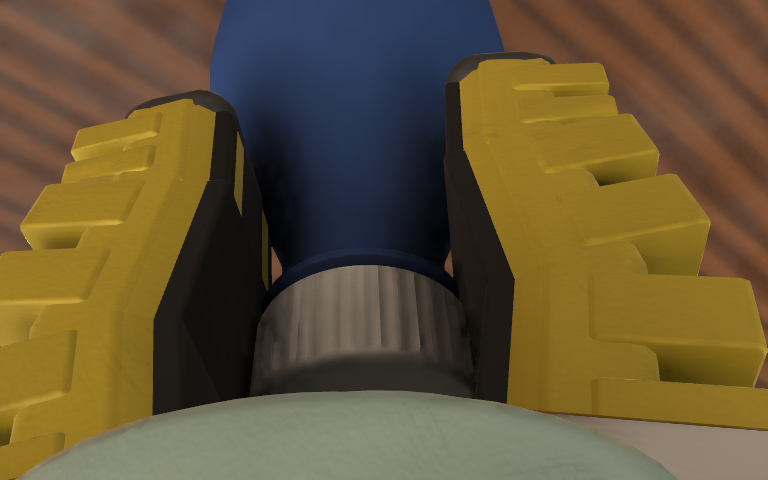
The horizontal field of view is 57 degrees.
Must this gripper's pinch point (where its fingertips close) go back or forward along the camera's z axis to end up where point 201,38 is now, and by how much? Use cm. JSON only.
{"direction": "forward", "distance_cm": 13.3}

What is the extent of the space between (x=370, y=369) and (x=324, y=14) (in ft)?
0.234

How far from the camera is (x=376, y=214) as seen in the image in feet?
0.375

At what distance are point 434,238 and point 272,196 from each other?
30mm

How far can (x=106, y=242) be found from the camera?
0.292 feet

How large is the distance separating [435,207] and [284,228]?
0.026 meters

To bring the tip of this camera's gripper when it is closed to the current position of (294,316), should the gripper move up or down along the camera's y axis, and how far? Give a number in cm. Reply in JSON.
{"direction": "down", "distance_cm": 1.9}

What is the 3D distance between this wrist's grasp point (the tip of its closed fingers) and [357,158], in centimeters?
0.6

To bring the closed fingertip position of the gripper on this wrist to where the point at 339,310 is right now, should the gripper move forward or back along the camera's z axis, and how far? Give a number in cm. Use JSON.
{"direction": "back", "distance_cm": 2.2}

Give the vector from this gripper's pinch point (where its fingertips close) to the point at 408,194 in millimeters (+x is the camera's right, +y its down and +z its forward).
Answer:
(10, 0, 1)

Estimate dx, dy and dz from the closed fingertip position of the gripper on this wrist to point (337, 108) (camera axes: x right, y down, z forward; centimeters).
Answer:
(-0.3, -1.5, 0.6)

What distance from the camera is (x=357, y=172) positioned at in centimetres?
11.8

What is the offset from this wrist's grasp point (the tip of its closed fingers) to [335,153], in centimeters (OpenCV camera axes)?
(-0.3, -0.7, 0.2)

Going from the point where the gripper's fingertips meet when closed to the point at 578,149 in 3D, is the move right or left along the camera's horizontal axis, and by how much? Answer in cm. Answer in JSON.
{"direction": "right", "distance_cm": 3.0}

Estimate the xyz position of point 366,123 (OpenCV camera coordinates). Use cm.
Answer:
(-0.3, -2.0, 12.2)

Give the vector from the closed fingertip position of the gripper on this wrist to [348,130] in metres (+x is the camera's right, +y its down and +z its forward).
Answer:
(-0.001, -0.011, 0.003)

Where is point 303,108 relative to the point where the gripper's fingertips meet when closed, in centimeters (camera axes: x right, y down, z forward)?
(-0.9, -1.5, 0.8)

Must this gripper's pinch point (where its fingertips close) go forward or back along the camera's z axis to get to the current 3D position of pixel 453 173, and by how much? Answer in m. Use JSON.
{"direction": "back", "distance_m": 0.023}

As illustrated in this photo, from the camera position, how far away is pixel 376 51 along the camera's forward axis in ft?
0.421

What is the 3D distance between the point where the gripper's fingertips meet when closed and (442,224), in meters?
0.017
